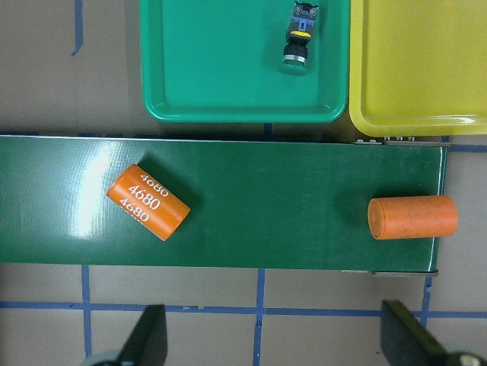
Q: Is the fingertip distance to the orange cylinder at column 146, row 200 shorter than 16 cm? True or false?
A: False
